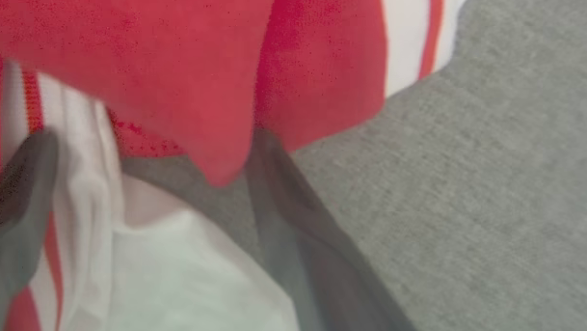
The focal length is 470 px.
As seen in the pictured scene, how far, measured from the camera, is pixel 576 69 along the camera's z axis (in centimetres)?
13.5

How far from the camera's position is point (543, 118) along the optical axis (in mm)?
134

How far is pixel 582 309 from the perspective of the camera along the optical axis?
0.144m

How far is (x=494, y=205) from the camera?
0.134m

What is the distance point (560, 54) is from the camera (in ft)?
0.439

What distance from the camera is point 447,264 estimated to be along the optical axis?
13.3cm

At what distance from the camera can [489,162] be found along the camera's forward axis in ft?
0.434

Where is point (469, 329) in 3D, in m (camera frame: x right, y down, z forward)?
(0.043, 0.041, 0.137)

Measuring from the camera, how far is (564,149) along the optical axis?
13.7 centimetres

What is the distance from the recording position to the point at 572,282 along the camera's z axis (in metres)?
0.142
